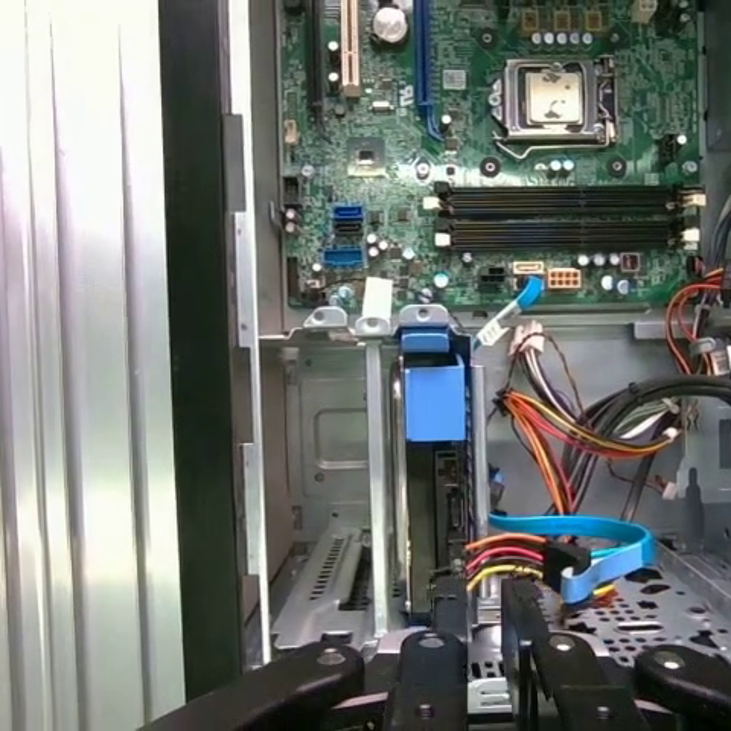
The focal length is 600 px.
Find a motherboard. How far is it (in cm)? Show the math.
Position in the image: (477, 145)
Edge pixels: (282, 155), (699, 155)
Span in the image = 699 - 282 = 417 px
True span: about 25.0 cm
Depth = focal length * true span / span in the image = 600 * 25.0 / 417 = 36.0 cm
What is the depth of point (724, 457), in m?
0.322
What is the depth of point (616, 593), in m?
0.309
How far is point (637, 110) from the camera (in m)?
0.360
